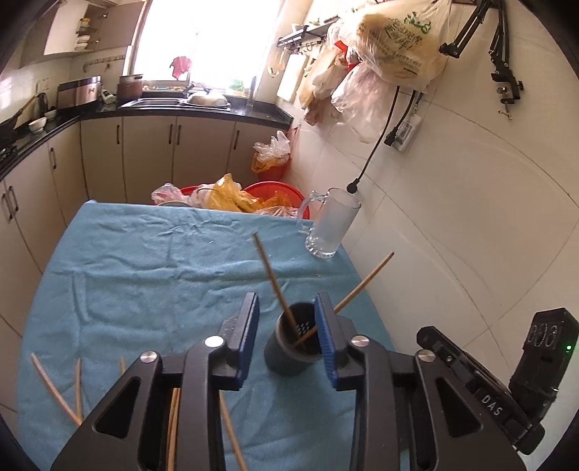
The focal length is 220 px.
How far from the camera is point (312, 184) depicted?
3.263ft

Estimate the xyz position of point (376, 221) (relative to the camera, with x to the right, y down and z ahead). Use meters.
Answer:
(0.264, -0.059, 0.621)

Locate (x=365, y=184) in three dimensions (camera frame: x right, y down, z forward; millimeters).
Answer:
(249, -180, 664)

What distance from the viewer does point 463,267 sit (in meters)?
0.356

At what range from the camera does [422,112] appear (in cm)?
43.2

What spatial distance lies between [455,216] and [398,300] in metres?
0.264

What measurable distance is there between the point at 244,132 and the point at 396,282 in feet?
3.924

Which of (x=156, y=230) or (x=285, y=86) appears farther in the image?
(x=285, y=86)

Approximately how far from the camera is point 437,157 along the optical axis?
1.359 feet

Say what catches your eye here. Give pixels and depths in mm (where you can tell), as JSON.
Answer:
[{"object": "dark utensil cup", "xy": [290, 357], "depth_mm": 243}, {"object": "blue cloth", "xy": [145, 275], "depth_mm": 336}, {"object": "glass mug", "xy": [331, 225]}, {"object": "tiled wall", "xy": [452, 217], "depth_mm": 387}]

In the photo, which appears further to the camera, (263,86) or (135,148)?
(263,86)

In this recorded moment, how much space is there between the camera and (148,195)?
133.0cm

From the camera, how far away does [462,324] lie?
338mm

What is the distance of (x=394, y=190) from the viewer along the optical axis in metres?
0.553

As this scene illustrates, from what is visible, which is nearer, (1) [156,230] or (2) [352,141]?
(1) [156,230]

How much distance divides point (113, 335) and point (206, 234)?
0.953ft

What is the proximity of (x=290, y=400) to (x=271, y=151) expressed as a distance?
45.33 inches

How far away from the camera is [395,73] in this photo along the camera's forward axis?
371 millimetres
